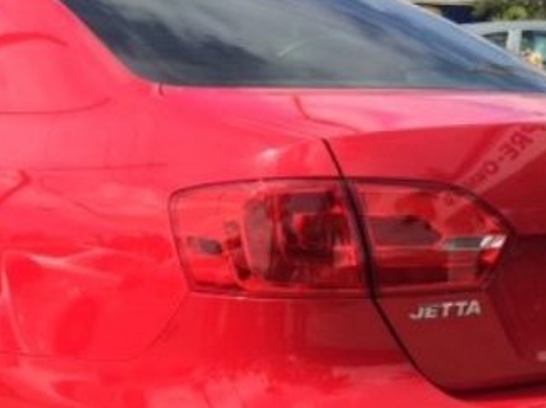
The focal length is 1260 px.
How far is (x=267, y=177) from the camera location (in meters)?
2.18

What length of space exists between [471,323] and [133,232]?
628mm

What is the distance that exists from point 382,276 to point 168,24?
0.98 m

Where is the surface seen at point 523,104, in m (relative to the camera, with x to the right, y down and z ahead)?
(0.52, -0.21, 2.68)

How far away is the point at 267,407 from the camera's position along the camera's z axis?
2095 millimetres

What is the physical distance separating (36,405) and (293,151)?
0.71 m

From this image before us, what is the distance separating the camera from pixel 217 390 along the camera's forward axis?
7.00 ft

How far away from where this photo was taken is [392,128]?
7.48ft

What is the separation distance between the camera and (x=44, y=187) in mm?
2487

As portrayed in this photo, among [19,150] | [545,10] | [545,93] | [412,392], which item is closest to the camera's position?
[412,392]

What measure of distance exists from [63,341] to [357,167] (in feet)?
2.14

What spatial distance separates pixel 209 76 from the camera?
2632mm

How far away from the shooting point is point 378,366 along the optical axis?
7.06 feet

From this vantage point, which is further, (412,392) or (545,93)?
(545,93)

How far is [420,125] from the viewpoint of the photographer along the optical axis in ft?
7.62

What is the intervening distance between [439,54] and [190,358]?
1367mm

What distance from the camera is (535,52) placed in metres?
12.2

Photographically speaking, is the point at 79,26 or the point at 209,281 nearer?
the point at 209,281

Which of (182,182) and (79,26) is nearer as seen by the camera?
(182,182)

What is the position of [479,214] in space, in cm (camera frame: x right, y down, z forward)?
(37, 2, 225)

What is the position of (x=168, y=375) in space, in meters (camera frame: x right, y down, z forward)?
(-0.18, 0.30, 2.19)

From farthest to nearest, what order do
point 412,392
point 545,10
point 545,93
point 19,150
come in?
point 545,10, point 545,93, point 19,150, point 412,392

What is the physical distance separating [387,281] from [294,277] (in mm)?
161
